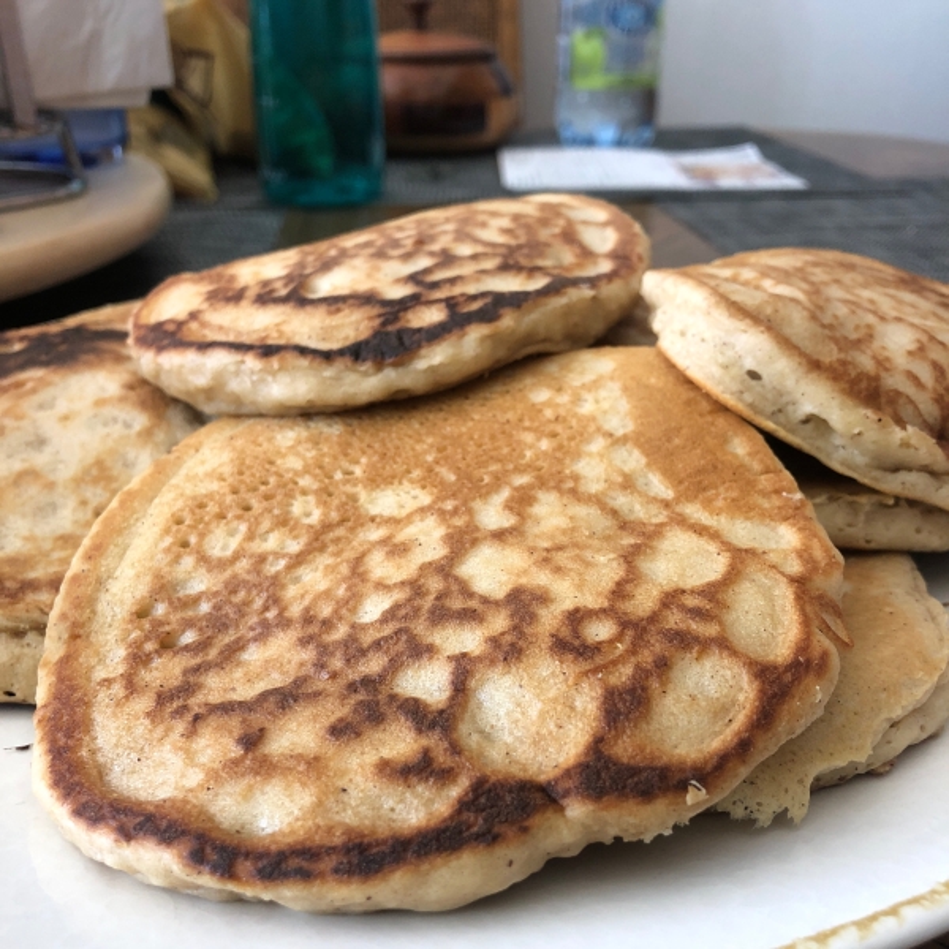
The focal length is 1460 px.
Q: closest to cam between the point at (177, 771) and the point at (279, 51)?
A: the point at (177, 771)
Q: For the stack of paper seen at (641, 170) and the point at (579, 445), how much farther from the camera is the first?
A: 16.3 inches
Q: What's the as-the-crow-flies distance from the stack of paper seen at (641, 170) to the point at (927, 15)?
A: 20.6 inches
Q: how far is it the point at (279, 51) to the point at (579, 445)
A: 16.0 inches
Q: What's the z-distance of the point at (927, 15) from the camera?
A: 51.8 inches
